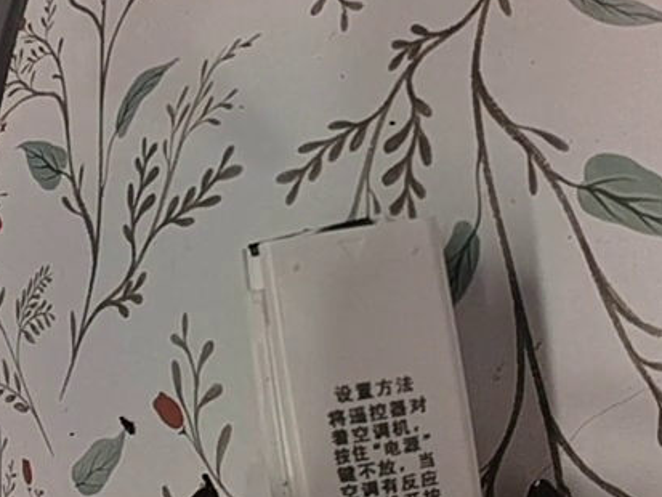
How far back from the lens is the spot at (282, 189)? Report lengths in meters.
0.127 meters
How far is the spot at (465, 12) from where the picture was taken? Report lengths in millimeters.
116 millimeters
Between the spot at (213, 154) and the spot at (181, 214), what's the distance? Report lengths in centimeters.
1.7 centimeters
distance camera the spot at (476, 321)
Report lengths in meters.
0.105 meters
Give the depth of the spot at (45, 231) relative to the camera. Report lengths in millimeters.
161 millimeters
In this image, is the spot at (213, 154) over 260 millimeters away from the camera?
no
